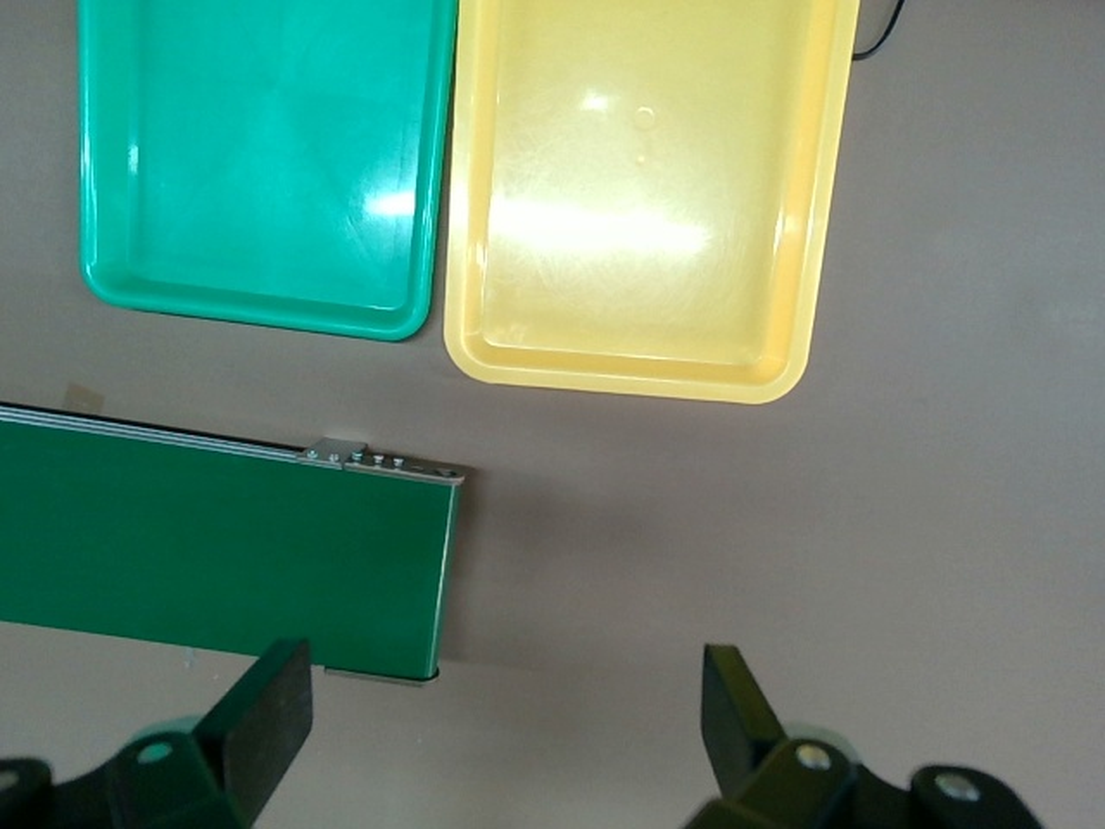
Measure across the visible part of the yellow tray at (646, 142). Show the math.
Actual size: about 26.4 cm
Opposite edges: (452, 182), (830, 203)
Apparent size = sqrt((830 - 452)^2 + (203 - 182)^2) = 379 px
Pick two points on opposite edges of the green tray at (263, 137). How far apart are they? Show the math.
Actual size: about 25.2 cm
Opposite edges: (82, 170), (441, 170)
Apparent size = 441 - 82 = 359 px
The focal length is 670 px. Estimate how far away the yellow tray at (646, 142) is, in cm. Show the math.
Distance from the camera = focal length * actual size / apparent size = 670 * 26.4 / 379 = 46.7 cm
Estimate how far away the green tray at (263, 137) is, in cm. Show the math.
Distance from the camera = focal length * actual size / apparent size = 670 * 25.2 / 359 = 47.0 cm
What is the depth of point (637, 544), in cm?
53.6
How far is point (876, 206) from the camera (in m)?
0.49
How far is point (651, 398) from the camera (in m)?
0.52
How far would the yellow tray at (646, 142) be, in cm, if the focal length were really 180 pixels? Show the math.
Distance from the camera = focal length * actual size / apparent size = 180 * 26.4 / 379 = 12.5 cm
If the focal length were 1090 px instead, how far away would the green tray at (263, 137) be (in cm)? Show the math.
Distance from the camera = focal length * actual size / apparent size = 1090 * 25.2 / 359 = 76.5 cm
